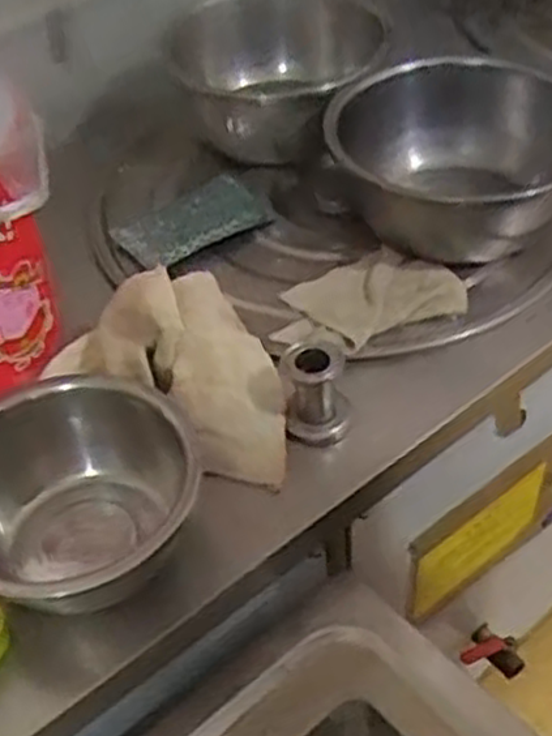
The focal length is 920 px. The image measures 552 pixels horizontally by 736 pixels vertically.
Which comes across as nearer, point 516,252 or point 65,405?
point 65,405

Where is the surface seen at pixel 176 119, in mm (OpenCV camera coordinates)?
(-107, -267, 1026)

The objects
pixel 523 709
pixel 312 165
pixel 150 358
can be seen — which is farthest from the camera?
pixel 523 709

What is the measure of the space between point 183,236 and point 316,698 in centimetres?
46.1

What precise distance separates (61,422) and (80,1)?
452 mm

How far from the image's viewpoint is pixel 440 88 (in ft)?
3.07

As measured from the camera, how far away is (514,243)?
0.87 m

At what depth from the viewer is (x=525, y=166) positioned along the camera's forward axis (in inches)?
35.81

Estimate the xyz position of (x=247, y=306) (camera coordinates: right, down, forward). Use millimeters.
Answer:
(-27, -58, 889)

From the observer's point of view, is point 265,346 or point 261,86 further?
point 261,86

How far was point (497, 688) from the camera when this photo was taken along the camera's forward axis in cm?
141.5

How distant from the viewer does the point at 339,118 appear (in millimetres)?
915

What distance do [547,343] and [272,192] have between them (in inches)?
12.41

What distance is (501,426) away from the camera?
34.80 inches

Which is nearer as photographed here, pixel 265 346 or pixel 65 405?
pixel 65 405

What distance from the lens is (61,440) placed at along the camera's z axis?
2.339 feet

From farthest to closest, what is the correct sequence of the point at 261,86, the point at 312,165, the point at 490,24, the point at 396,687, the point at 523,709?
the point at 523,709 → the point at 490,24 → the point at 261,86 → the point at 312,165 → the point at 396,687

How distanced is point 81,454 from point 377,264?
0.33 meters

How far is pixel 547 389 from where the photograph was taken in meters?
0.90

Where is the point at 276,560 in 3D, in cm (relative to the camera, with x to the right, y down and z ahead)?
(0.0, 14.7, 69.7)

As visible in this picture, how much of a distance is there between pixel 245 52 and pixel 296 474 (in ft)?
1.76

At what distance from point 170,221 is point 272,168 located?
0.402ft

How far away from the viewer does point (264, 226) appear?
3.087 feet
